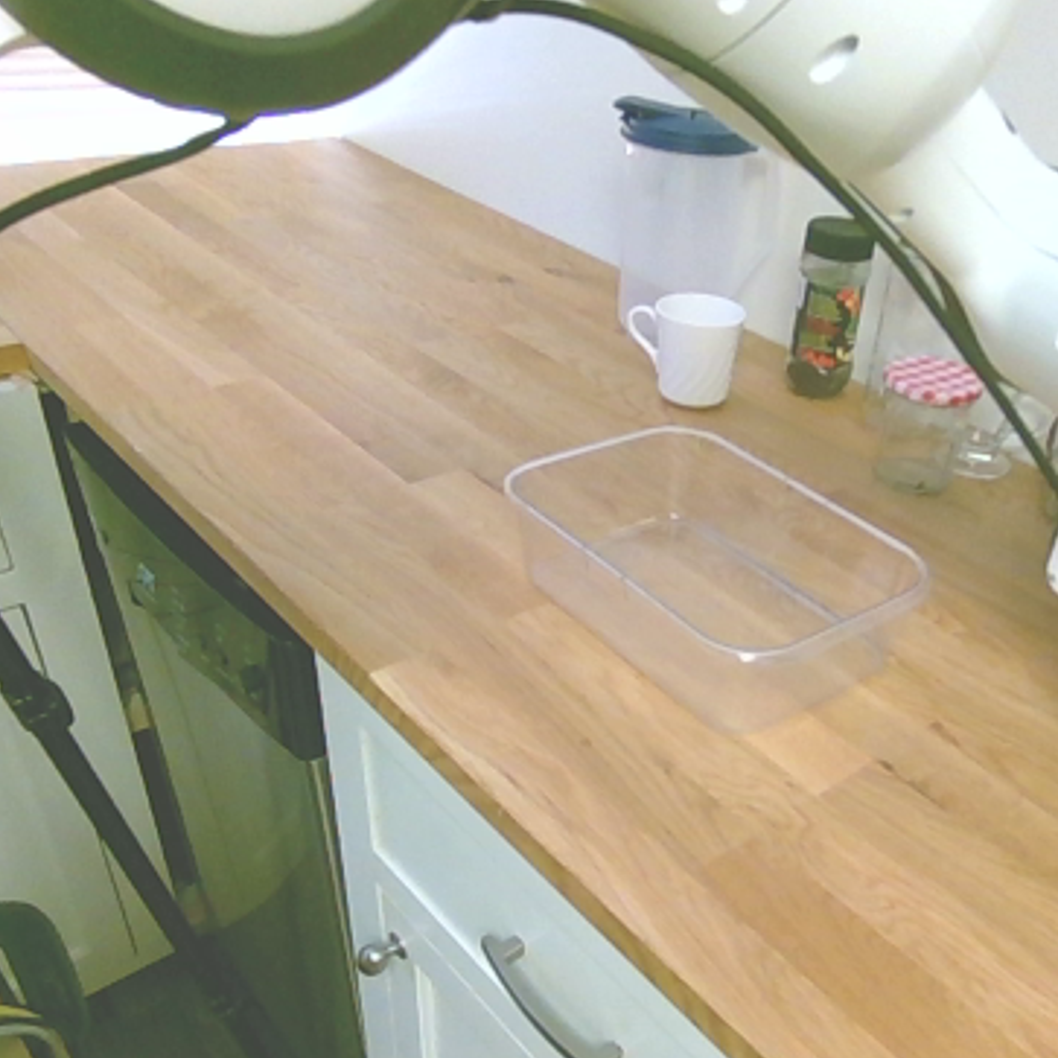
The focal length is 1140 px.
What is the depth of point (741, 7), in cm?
28.8
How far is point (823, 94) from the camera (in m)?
0.30
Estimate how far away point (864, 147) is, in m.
0.32
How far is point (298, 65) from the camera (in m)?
0.20
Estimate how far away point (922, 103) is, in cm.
30.8
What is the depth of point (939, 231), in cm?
47.3
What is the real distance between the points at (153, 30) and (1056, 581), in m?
0.55
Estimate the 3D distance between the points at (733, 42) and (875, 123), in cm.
4.4
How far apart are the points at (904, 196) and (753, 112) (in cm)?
15.6
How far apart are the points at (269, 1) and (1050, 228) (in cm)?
37.7
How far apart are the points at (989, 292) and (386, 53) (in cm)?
34.8
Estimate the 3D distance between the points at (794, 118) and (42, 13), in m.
0.19
